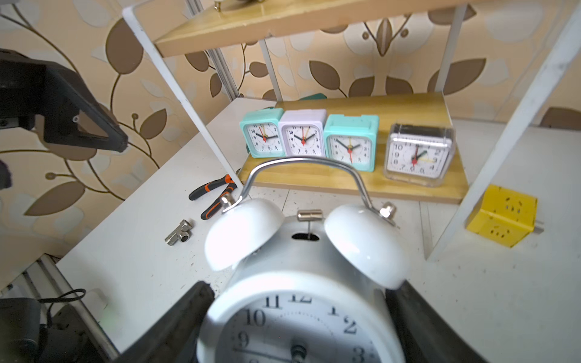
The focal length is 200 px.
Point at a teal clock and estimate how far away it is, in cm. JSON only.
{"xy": [349, 134], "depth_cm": 22.5}
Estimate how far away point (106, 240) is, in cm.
51.0
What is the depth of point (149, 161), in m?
0.66
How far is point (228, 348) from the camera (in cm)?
7.3
